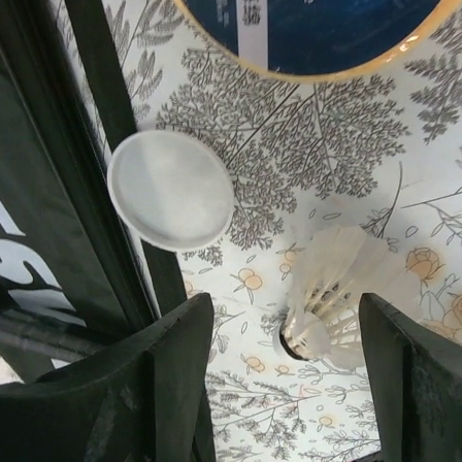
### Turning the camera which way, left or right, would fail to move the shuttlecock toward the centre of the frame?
left

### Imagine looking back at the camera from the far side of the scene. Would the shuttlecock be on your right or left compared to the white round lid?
left

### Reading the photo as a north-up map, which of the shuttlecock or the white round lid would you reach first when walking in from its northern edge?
the white round lid

